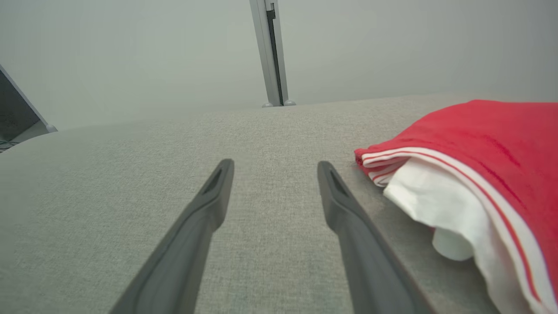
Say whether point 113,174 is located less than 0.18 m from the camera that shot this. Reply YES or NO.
NO

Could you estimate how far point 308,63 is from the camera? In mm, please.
595 mm

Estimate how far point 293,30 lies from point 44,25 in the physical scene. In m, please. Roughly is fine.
0.75 m

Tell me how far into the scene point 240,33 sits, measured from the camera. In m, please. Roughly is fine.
0.57 m

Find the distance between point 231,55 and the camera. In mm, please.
605 mm

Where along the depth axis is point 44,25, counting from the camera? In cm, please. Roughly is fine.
60 cm

